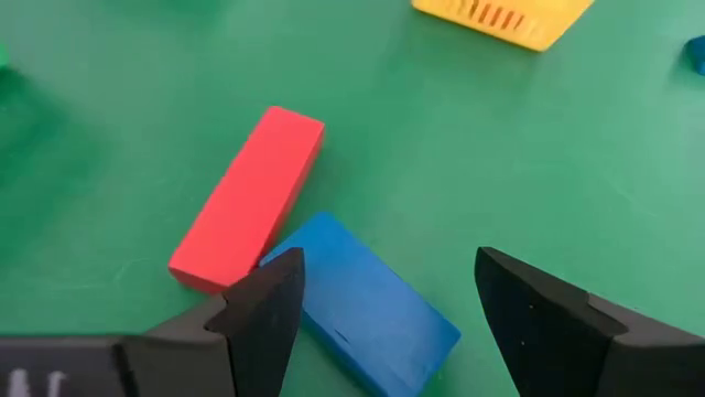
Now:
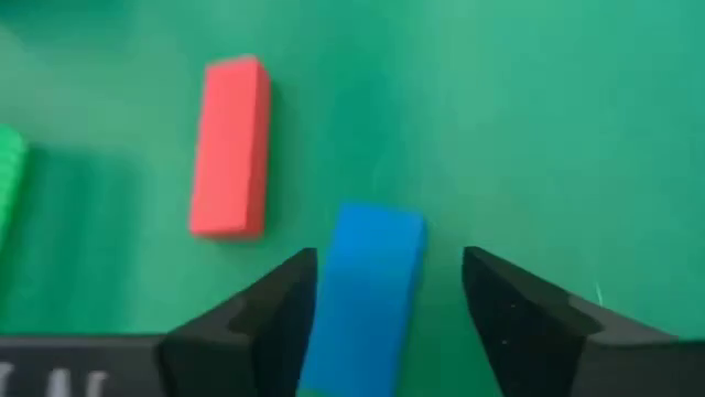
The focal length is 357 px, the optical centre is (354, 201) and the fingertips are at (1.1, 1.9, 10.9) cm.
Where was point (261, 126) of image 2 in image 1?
[299, 183]
